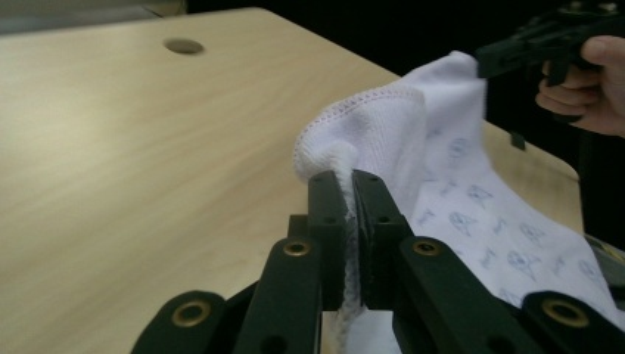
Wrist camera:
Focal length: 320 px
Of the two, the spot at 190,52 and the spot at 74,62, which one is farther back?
The more distant is the spot at 190,52.
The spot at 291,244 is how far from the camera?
The depth is 2.8 in.
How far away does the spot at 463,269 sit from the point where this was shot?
2.5 in or so.
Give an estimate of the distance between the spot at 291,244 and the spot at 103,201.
8.0 in
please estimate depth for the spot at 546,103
Roughly 12.7 in.
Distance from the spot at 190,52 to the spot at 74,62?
My estimate is 5.1 in.
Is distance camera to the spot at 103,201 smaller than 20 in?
yes
